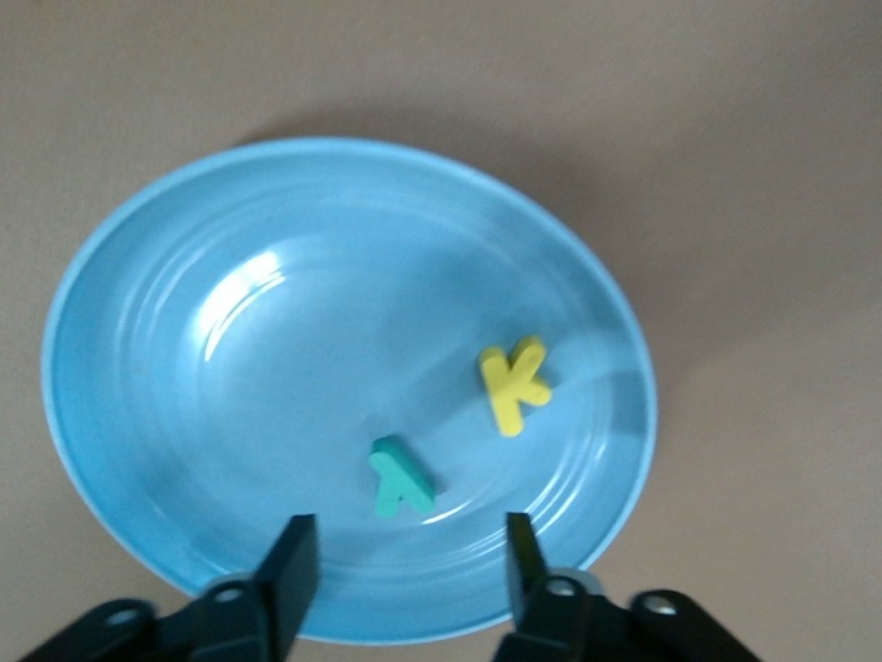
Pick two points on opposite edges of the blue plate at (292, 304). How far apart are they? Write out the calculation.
Real span ≈ 19.1 cm
Edges: (63, 283), (639, 493)
Apparent span = √((639 - 63)² + (493 - 283)²) = 613 px
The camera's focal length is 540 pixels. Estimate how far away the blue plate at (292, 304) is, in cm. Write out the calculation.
Distance from the camera = focal length · real span / apparent span = 540 · 19.1 / 613 = 16.8 cm
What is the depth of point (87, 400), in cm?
17.6
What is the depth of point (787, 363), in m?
0.19
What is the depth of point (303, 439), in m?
0.20
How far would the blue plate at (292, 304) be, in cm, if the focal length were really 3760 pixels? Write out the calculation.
Distance from the camera = focal length · real span / apparent span = 3760 · 19.1 / 613 = 117.2 cm
